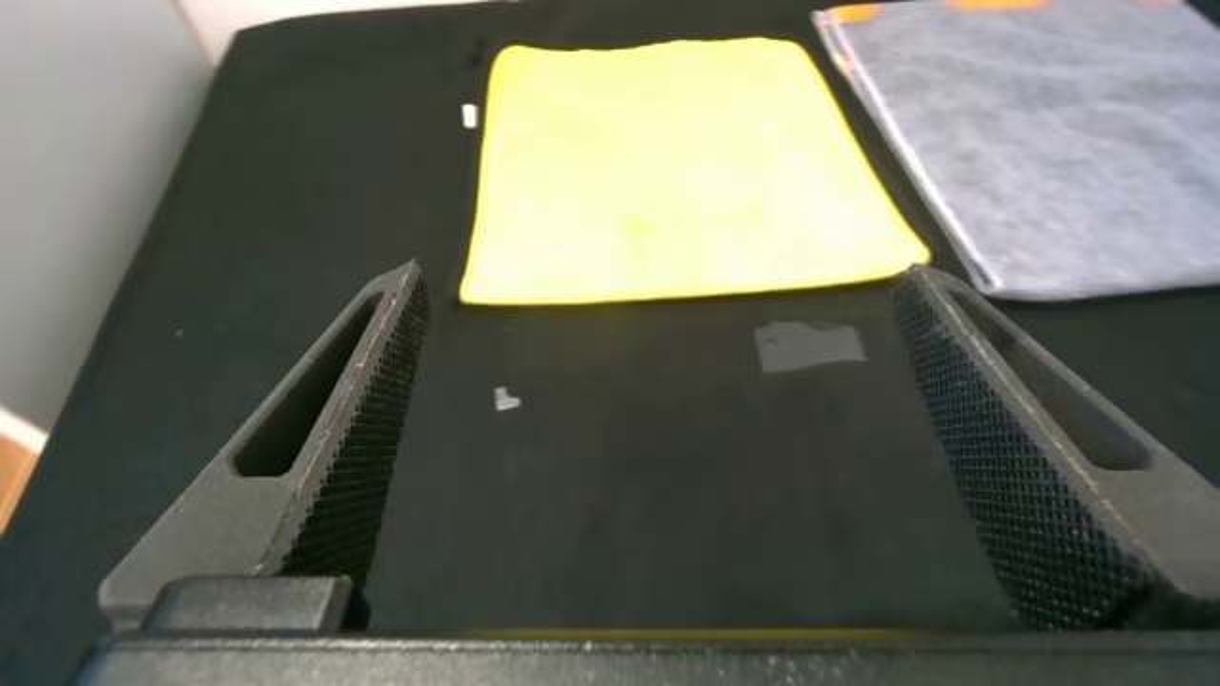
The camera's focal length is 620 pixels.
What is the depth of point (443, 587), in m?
0.279
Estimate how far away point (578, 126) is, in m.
0.476
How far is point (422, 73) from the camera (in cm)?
54.0
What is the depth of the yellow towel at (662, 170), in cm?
45.3
